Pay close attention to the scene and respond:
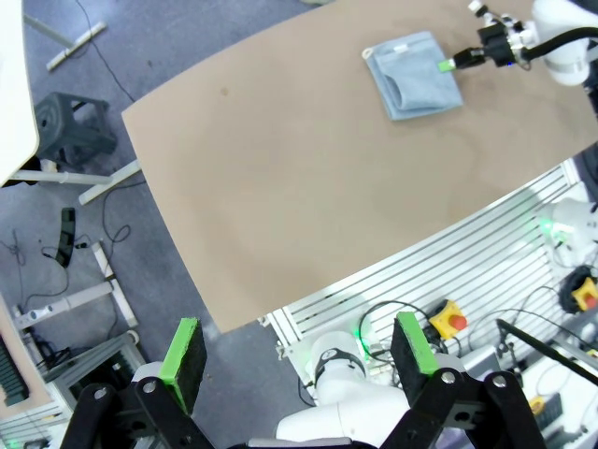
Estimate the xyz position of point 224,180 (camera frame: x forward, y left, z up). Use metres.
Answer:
(0.736, 0.162, 0.113)

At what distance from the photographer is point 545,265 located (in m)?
0.84

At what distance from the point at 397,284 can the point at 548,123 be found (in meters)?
0.60

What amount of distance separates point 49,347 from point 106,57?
1934 mm

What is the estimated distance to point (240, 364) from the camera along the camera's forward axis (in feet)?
5.60

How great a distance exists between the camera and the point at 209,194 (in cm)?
74.0

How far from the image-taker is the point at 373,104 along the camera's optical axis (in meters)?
0.71

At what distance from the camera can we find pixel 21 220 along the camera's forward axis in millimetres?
1745

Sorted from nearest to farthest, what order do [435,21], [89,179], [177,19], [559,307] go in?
[435,21] < [559,307] < [89,179] < [177,19]

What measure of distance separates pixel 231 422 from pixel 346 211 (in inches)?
63.63

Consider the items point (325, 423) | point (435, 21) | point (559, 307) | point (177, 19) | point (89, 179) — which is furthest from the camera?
point (177, 19)

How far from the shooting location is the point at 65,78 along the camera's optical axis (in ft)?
5.45

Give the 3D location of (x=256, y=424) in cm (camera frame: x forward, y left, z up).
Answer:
(173.2, 23.9, -111.4)

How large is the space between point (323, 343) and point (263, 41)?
2.463 ft

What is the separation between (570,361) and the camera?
490 mm

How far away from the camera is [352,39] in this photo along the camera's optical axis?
2.288 ft

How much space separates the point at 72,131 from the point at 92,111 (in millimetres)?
416

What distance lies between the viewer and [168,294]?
172.0cm

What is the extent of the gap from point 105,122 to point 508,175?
1.93 metres

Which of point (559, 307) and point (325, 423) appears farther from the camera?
point (559, 307)

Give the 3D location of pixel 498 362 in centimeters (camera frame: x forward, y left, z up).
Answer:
(80.8, -57.8, -37.9)

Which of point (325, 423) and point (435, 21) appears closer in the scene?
point (325, 423)

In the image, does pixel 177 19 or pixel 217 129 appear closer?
pixel 217 129
